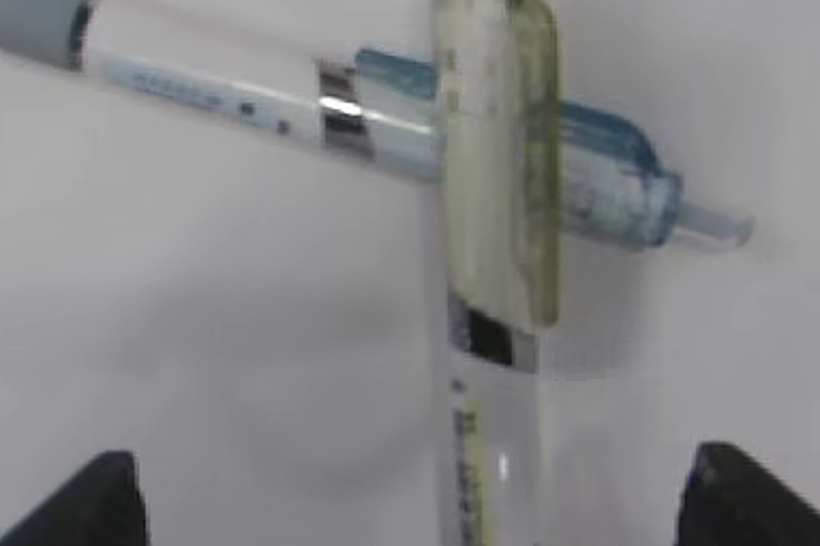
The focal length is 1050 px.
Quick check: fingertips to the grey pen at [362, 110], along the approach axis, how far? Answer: Approx. 1.5 in.
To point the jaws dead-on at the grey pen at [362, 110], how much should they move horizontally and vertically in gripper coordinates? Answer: Left by 0.2 in and up by 1.3 in.
